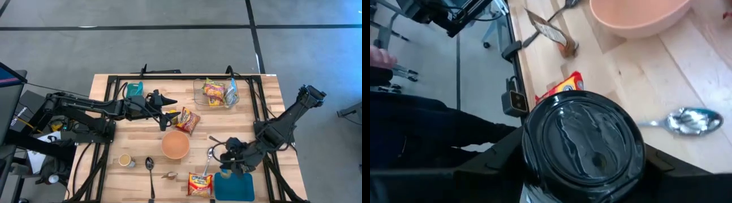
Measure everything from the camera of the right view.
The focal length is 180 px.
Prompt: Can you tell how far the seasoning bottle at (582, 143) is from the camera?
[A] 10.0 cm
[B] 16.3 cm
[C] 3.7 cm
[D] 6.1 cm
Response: [D]

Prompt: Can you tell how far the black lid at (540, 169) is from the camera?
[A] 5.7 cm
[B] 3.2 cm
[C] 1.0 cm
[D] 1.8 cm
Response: [A]

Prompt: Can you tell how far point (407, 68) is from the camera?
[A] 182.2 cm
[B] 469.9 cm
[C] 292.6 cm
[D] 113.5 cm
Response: [C]

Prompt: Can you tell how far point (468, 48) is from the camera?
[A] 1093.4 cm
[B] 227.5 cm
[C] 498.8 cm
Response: [B]

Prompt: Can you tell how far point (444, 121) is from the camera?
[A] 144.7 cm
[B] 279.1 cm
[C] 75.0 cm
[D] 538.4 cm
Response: [C]

